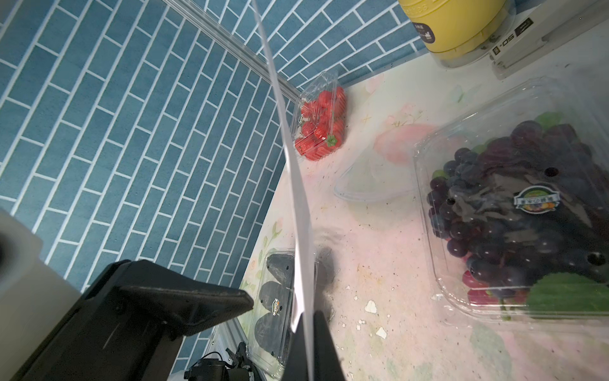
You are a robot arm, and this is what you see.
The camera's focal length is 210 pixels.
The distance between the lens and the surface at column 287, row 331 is 34.2 centimetres.
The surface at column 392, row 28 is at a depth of 45.0 centimetres.
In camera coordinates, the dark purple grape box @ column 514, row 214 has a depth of 18.5 centimetres.
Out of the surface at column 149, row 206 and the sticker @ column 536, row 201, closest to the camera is the sticker @ column 536, row 201.
